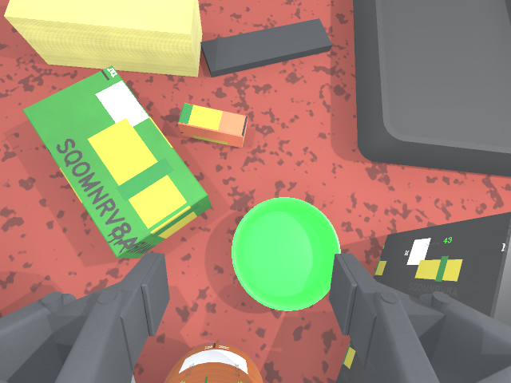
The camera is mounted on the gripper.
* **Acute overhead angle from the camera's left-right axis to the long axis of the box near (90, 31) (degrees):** 2
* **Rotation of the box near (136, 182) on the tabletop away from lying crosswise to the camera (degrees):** 52
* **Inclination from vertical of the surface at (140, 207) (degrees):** 90
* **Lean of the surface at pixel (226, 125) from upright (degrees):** 90
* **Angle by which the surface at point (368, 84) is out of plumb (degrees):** 0
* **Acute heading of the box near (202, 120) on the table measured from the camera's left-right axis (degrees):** 10
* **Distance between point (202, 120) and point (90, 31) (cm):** 10.0
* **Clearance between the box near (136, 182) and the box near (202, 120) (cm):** 1.5
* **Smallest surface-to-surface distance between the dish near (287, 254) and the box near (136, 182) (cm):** 2.6
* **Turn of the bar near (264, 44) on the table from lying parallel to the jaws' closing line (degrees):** 19
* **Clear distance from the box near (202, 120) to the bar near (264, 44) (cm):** 4.3
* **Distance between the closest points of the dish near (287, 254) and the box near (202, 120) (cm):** 5.3
